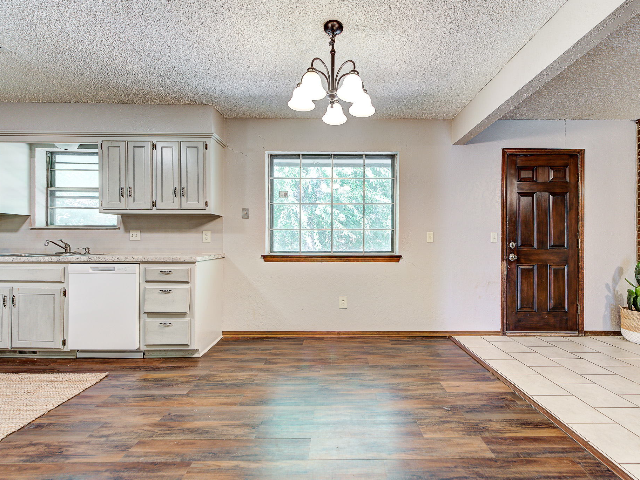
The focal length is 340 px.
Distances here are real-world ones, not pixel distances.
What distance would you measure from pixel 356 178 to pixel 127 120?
7.46ft

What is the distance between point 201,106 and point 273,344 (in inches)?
93.4

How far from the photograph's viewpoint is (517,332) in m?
3.51

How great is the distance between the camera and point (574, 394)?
2126 millimetres

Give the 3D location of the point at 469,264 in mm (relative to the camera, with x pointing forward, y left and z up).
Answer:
(3542, -1578, -257)

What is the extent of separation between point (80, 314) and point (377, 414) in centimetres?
254

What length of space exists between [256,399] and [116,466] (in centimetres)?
79

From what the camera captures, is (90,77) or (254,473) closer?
(254,473)

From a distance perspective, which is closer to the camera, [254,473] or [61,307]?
[254,473]

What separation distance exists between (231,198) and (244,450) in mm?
2516

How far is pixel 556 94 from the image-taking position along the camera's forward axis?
9.42 ft

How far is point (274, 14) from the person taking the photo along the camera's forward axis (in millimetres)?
1944

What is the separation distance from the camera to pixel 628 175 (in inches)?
137

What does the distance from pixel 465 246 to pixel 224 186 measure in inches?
103

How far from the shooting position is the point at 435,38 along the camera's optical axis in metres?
2.11

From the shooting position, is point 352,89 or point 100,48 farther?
point 100,48

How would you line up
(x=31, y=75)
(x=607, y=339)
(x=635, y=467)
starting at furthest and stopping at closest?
(x=607, y=339) > (x=31, y=75) > (x=635, y=467)

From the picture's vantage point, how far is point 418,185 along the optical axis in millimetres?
3571

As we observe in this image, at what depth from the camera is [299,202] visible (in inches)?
145

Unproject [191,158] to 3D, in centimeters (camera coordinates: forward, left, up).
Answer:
(326, 120, 76)

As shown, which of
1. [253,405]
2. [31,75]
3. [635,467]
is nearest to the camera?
[635,467]

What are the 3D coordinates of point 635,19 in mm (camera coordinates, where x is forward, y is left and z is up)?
(1875, -1799, 1255)

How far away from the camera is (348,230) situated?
145 inches
